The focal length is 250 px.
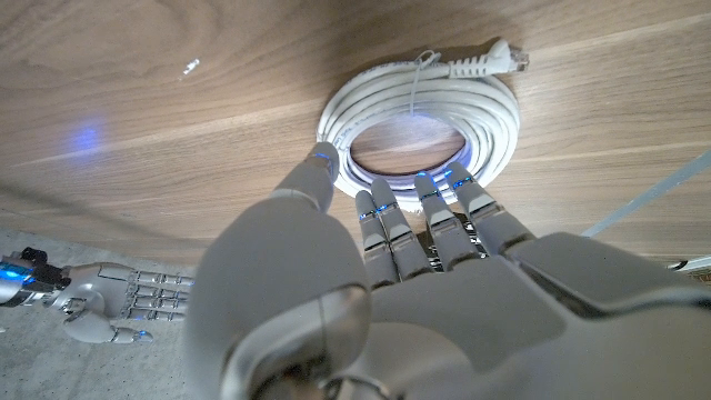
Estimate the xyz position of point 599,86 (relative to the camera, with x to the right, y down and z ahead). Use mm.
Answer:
(152, -73, 154)

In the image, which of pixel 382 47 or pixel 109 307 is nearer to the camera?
pixel 382 47

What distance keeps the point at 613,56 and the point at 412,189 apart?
154 mm

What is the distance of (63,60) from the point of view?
0.547ft

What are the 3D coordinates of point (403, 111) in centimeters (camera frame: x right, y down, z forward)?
(2.9, -5.8, 15.3)

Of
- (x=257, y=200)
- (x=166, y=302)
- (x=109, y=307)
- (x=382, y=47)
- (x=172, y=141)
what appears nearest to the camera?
(x=382, y=47)

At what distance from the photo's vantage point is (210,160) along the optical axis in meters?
0.27

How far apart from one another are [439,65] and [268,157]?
17.8 centimetres

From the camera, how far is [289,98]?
18.1 cm

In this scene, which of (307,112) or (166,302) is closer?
(307,112)

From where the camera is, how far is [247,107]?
7.55 inches

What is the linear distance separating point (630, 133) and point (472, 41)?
0.16 metres

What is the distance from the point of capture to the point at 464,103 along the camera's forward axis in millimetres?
145

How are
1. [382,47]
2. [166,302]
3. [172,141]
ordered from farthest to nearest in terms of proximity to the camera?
[166,302] → [172,141] → [382,47]

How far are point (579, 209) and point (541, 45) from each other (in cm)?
25.3

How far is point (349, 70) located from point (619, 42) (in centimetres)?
14.7

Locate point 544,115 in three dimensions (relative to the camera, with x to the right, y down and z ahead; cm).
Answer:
(13.5, -6.4, 17.7)

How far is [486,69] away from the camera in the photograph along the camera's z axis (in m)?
0.13

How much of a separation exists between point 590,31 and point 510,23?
0.137 ft

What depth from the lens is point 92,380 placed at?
30.04 inches

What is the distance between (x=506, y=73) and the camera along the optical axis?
0.15 m

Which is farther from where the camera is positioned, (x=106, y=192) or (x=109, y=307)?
(x=109, y=307)

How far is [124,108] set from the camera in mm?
203
